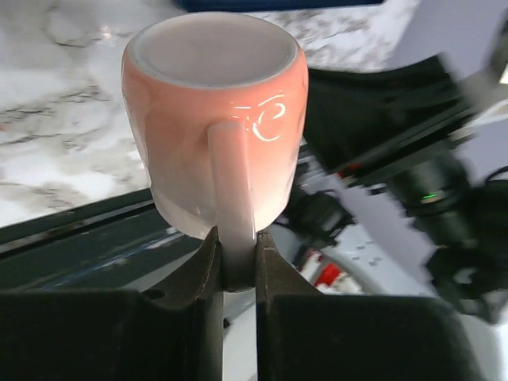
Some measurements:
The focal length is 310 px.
> Compared with the handle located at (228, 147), does the mug have more room between it and the photo's top edge?
no
> Sweeping a ruler's edge top-to-bottom across the picture, which object does it meet first, the mug or the handle?
the mug
